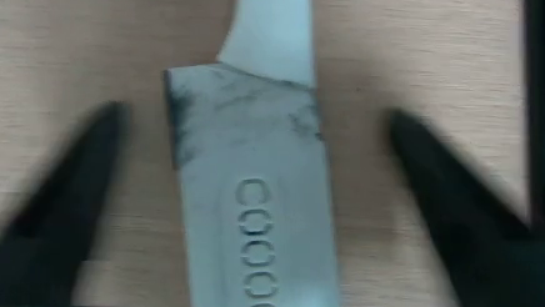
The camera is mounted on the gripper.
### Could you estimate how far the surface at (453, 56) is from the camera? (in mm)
153 millimeters

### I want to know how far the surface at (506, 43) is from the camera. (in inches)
6.1 inches

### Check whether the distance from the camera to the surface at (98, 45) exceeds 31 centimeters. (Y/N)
N

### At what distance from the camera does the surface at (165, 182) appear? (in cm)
13.8 centimeters

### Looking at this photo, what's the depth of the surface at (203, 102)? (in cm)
12.3 centimeters

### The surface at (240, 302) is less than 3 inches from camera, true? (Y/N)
N

